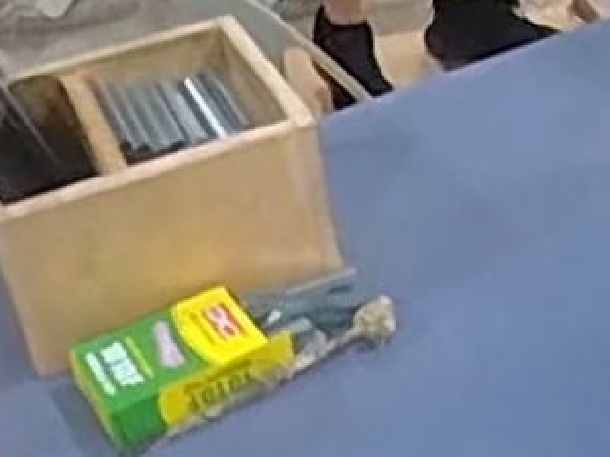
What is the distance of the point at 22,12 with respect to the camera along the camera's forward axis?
2.218 metres

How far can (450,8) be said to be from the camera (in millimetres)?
2126

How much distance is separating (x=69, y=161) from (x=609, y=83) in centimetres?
45.2

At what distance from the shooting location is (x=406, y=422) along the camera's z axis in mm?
779

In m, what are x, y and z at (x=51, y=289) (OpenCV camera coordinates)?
(-0.158, 0.038, 0.822)

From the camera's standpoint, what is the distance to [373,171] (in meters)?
0.979

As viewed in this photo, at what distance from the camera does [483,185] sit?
97.5cm

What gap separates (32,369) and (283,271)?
0.581 ft

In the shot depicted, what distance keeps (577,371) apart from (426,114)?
1.082 ft

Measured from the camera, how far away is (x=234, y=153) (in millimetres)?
820

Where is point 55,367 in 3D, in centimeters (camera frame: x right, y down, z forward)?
(-16.2, 9.1, 85.5)

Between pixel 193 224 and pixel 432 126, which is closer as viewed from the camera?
pixel 193 224

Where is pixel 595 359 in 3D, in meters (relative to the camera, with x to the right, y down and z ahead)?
(0.186, 0.084, 0.812)

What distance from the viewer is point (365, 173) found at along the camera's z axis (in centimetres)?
97.7

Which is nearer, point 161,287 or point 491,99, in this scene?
point 161,287

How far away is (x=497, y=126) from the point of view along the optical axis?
3.391 ft

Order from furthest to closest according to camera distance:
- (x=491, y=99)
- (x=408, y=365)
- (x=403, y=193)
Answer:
(x=491, y=99) > (x=403, y=193) > (x=408, y=365)

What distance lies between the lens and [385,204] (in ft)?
3.096

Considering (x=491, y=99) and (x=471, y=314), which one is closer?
(x=471, y=314)

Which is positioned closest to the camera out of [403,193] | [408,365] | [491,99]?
[408,365]

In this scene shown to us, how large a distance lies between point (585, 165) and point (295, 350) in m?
0.294

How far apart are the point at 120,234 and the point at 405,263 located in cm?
19.8

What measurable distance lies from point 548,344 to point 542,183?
0.604 feet
